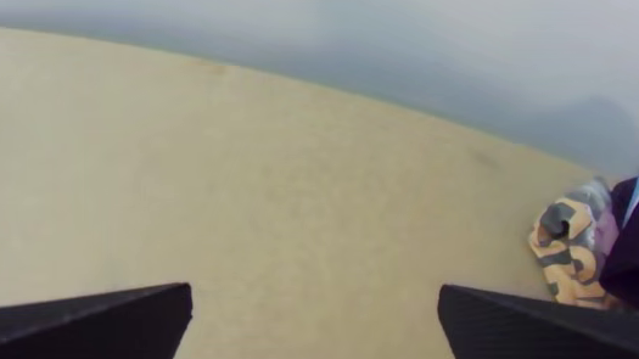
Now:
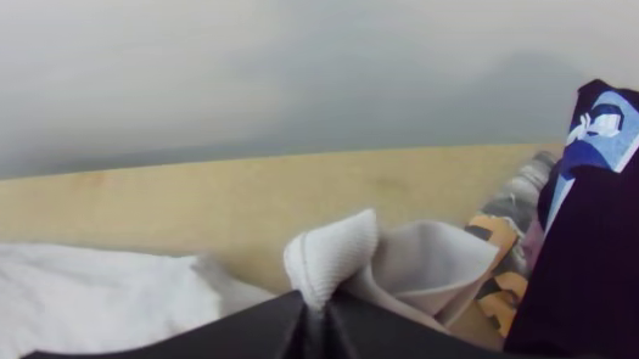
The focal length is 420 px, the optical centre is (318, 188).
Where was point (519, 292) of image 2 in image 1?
[586, 262]
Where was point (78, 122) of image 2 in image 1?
[213, 14]
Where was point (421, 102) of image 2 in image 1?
[515, 108]
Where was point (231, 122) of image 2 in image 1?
[358, 66]
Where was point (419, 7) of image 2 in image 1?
[548, 31]
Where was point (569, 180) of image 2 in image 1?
out of view
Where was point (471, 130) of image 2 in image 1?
[540, 147]
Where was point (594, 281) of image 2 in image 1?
out of view
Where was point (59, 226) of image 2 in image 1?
[167, 99]
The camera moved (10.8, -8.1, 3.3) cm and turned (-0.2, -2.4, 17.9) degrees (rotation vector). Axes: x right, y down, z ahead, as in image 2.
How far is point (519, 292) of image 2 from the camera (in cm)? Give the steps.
In image 1: (586, 262)
Lens distortion: too large to triangulate
Depth by eye: about 25.1 cm
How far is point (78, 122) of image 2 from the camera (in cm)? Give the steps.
In image 1: (213, 14)
Lens distortion: too large to triangulate
Depth by eye: about 40.1 cm
